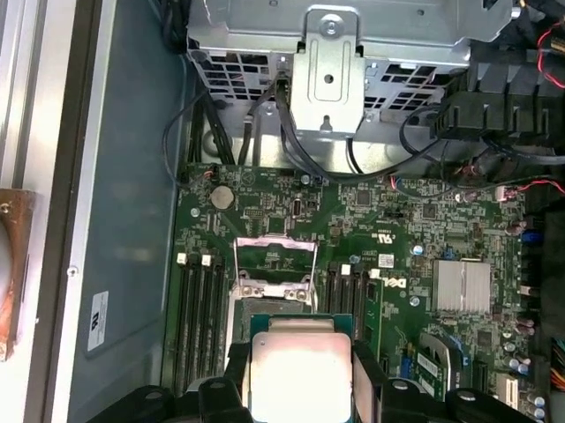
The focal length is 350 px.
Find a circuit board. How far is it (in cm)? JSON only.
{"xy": [383, 238], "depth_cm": 30.4}
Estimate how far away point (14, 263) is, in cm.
31.6
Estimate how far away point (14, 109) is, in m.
0.34
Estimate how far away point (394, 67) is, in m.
0.24
